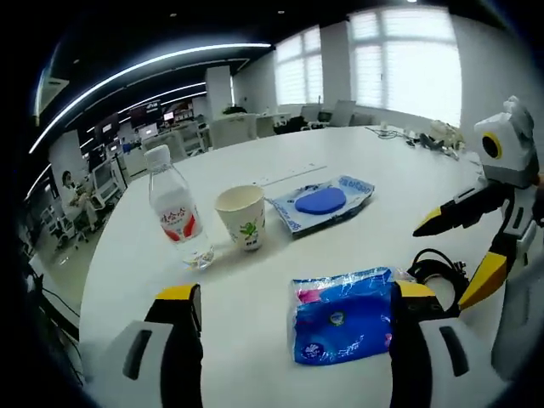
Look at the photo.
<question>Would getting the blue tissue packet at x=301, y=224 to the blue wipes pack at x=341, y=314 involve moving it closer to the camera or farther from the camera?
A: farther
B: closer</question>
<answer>B</answer>
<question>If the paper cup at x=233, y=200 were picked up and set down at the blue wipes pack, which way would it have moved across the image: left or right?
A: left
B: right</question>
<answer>B</answer>
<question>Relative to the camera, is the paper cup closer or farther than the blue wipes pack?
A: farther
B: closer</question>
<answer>A</answer>
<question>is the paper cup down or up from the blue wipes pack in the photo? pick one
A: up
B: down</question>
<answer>A</answer>
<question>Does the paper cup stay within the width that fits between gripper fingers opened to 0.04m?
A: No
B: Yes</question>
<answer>A</answer>
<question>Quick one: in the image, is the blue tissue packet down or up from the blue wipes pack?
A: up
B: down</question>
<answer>A</answer>
